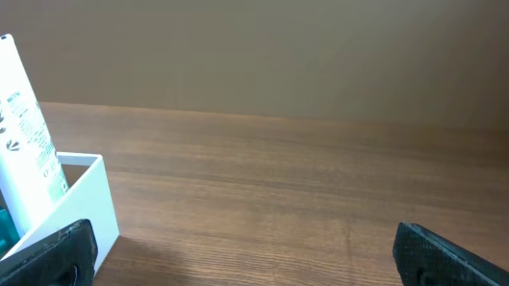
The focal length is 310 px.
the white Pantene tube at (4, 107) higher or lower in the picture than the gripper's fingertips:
higher
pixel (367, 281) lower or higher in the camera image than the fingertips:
lower
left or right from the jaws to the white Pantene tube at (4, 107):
left
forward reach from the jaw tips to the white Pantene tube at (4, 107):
0.132 m
